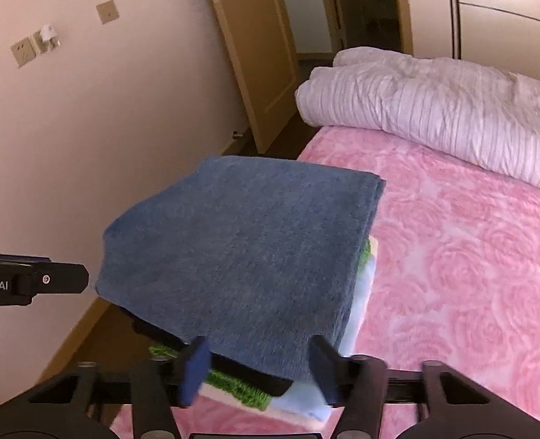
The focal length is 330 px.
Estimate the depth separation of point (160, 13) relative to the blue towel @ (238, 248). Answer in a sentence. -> My estimate is 38.3in.
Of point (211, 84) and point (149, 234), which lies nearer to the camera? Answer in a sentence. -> Pretty sure it's point (149, 234).
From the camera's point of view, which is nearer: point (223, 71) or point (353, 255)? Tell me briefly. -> Point (353, 255), by the look of it.
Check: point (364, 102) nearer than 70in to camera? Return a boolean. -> True
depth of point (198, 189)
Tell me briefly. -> About 15.8in from the camera.
